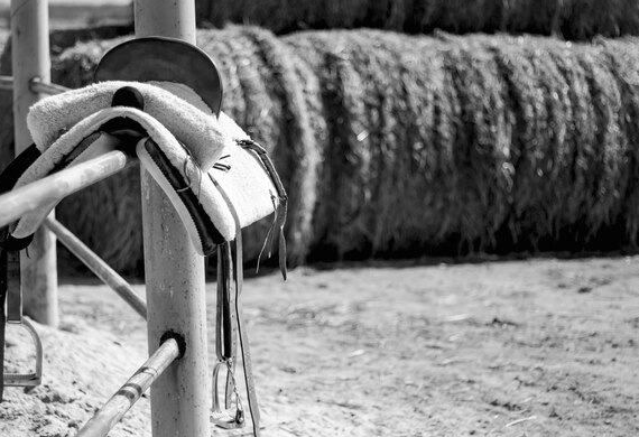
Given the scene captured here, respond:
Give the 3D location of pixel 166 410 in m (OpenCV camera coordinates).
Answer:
(-0.28, 0.35, 1.89)

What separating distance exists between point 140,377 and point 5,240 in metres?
0.31

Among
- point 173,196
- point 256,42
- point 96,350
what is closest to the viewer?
point 173,196

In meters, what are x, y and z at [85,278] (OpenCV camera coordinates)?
(-1.27, 0.33, 5.63)

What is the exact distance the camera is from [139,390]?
165 cm

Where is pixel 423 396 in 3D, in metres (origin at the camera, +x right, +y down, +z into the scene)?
(0.36, 0.62, 3.63)

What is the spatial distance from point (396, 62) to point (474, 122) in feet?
2.00

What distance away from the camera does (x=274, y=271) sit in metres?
5.90

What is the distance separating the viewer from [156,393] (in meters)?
1.90

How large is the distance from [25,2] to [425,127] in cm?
327

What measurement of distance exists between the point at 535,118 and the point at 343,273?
160 cm

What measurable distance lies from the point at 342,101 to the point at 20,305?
3.89m

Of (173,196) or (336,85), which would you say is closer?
(173,196)

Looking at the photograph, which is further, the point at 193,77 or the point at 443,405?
the point at 443,405

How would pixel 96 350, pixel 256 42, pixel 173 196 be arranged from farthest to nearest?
1. pixel 256 42
2. pixel 96 350
3. pixel 173 196

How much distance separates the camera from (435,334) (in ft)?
14.9

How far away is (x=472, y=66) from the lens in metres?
6.40

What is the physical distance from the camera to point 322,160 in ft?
19.7

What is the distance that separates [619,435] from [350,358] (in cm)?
125

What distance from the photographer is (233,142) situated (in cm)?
210

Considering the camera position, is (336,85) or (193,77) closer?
(193,77)

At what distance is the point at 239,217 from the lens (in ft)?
6.04

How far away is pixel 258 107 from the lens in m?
5.66
